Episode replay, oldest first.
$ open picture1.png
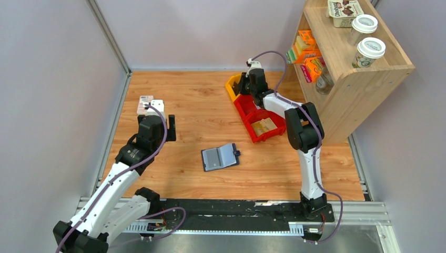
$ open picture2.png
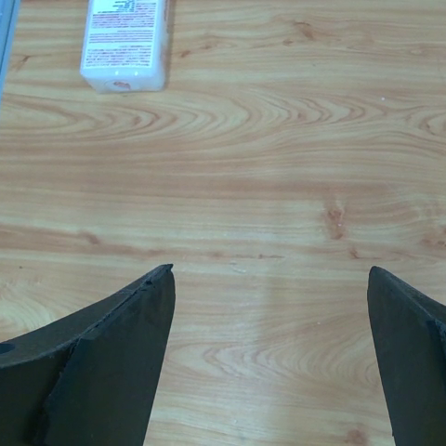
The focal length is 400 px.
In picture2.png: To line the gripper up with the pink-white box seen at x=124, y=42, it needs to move 13 centimeters to the left.
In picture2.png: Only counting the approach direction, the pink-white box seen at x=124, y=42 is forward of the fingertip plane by 27 centimeters.
